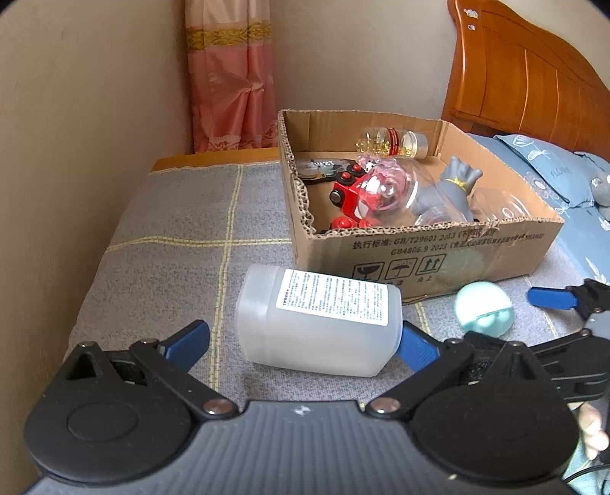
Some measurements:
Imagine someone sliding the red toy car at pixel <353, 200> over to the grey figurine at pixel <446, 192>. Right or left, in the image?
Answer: Right
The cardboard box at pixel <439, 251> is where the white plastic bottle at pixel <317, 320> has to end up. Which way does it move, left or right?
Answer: Right
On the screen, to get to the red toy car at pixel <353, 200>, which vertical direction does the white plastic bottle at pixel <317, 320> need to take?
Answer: Up
